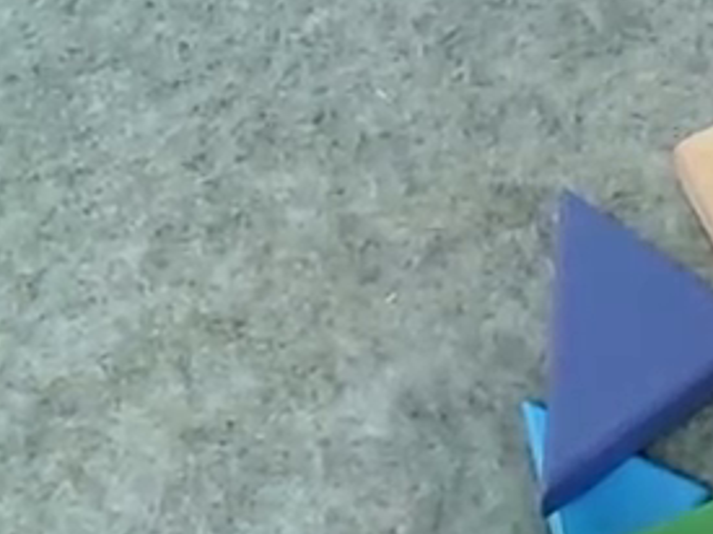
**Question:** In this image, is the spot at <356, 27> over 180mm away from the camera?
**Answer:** Yes.

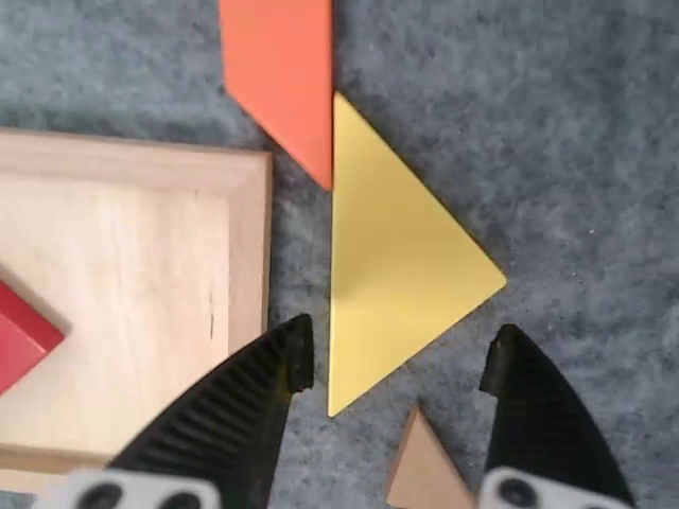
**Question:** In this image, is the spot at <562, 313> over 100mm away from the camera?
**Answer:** Yes.

